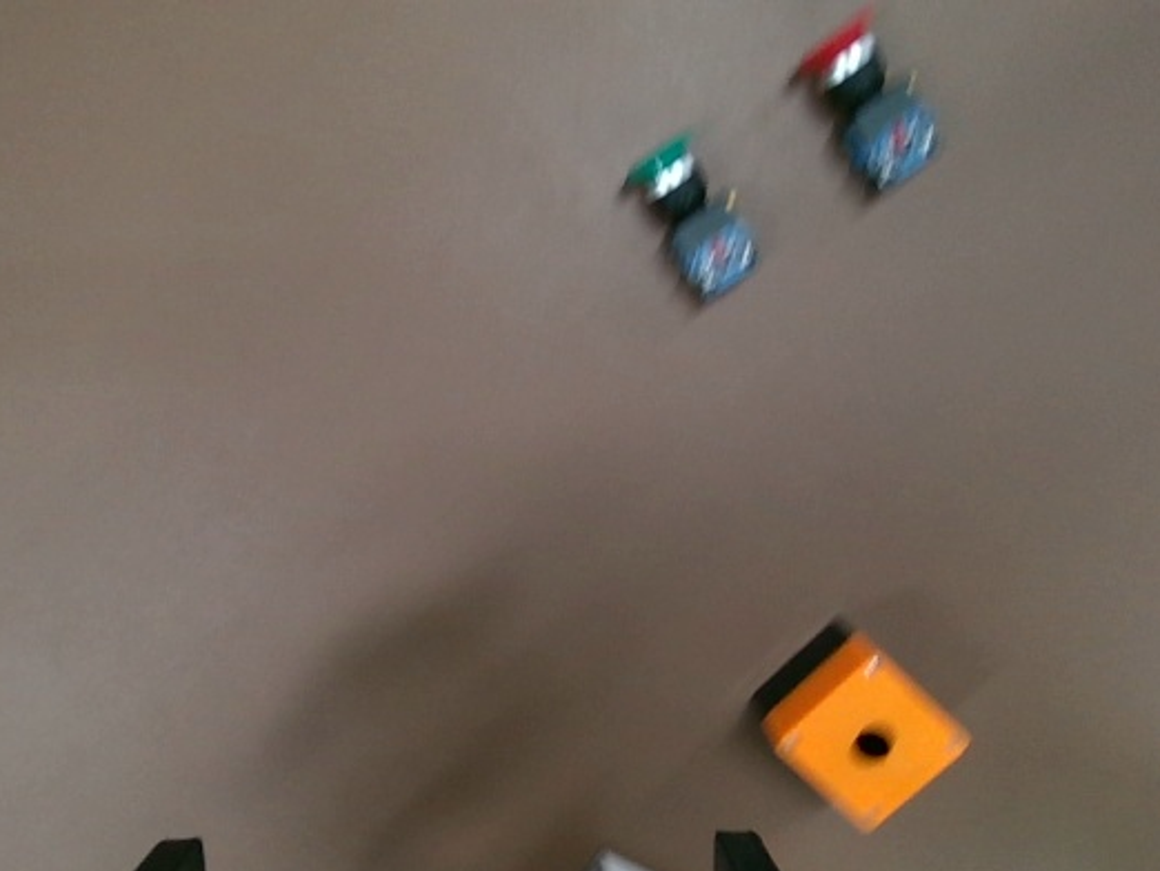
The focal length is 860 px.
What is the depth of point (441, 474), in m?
0.50
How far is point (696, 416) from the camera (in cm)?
49.1
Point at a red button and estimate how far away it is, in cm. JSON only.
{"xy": [838, 47], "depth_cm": 41.9}
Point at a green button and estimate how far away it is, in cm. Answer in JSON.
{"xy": [692, 212], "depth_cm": 44.7}
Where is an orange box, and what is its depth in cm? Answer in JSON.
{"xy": [867, 745], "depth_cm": 47.7}
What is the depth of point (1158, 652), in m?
0.52
